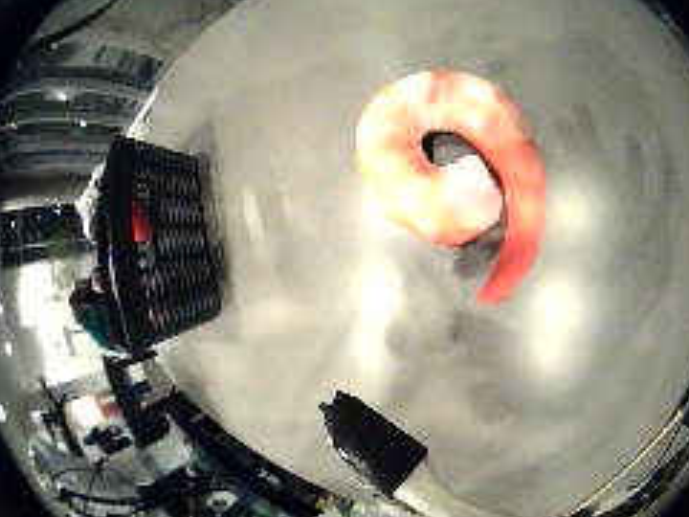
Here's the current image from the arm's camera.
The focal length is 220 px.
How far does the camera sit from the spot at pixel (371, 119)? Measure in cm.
The camera is 12.9 centimetres from the spot at pixel (371, 119).
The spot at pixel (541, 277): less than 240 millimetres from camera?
yes
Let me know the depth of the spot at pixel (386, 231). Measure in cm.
Roughly 17.0 centimetres.
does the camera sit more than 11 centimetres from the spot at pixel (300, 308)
yes
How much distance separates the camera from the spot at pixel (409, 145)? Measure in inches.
It's 4.9 inches away.
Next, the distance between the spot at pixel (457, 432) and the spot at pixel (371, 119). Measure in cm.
About 27.8 centimetres.
